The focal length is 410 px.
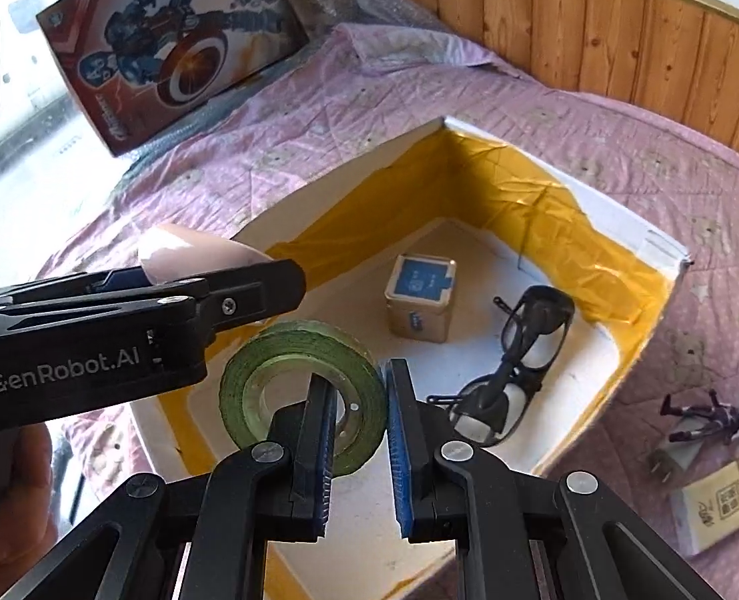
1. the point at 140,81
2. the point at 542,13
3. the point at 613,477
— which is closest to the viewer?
the point at 613,477

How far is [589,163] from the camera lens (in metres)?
0.438

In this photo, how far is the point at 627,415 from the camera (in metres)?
0.260

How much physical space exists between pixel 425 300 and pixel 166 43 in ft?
2.096

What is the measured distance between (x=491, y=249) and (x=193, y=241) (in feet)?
0.941

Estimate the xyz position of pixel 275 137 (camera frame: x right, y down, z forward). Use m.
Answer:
(-0.133, -0.228, 0.539)

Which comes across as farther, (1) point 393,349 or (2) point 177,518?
(1) point 393,349

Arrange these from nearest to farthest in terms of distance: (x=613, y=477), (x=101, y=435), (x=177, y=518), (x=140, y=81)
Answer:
1. (x=177, y=518)
2. (x=613, y=477)
3. (x=101, y=435)
4. (x=140, y=81)

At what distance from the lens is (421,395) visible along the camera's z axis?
0.300m

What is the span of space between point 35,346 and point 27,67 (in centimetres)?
444.6

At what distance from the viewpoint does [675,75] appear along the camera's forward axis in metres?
0.404

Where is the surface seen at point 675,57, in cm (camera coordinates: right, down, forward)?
(44.3, -33.0, 38.5)

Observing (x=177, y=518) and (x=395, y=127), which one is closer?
(x=177, y=518)

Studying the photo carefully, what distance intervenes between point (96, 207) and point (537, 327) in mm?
588

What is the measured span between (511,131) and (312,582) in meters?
0.536

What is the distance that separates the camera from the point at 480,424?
25.8cm

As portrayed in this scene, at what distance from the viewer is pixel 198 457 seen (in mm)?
233

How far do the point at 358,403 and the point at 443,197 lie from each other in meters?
0.298

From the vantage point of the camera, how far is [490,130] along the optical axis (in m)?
0.493

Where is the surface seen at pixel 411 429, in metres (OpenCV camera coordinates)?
(0.009, 0.028, 0.087)

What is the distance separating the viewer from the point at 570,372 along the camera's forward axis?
0.290 metres

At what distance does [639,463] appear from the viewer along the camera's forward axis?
237 mm

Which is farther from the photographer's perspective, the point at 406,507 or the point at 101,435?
the point at 101,435
